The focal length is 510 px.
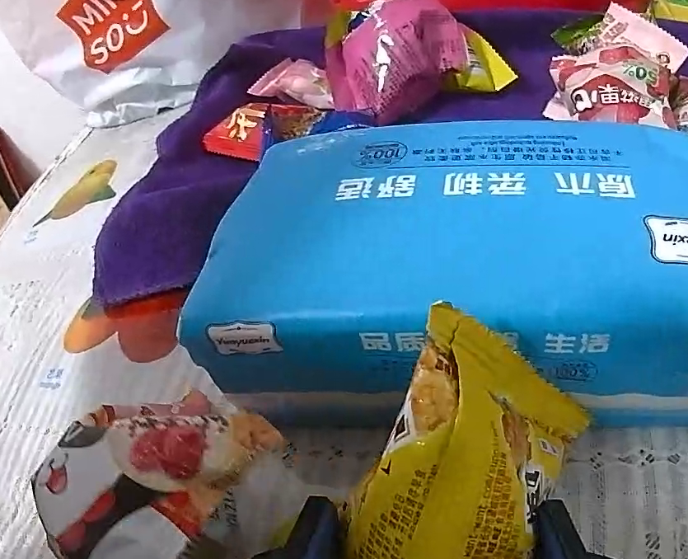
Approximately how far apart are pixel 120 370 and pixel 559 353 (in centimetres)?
17.8

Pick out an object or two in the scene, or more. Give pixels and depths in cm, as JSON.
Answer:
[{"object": "yellow snack packet", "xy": [451, 548], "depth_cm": 8.2}, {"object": "blue tissue pack", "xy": [492, 251], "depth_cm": 11.2}]

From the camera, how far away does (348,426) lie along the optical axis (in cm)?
15.3

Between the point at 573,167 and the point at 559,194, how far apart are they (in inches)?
0.51

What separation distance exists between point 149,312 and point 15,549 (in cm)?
12.1

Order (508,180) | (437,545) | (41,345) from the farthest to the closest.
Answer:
(41,345), (508,180), (437,545)

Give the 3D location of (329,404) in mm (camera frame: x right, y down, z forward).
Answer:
(-4, 35, 141)

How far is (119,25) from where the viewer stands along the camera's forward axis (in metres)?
0.35

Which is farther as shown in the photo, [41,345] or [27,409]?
[41,345]

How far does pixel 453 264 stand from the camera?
0.11 m

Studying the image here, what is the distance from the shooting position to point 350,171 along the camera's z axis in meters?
0.14

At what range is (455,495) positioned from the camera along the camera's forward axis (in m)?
0.08

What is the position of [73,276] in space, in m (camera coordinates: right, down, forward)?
(-0.161, -0.009, 0.273)

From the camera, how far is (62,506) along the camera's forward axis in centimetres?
10.2

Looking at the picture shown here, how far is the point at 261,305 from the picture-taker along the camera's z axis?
4.78 inches

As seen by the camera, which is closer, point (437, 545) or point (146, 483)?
point (437, 545)

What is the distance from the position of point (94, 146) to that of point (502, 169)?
0.41 metres

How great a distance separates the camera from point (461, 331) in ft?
0.29
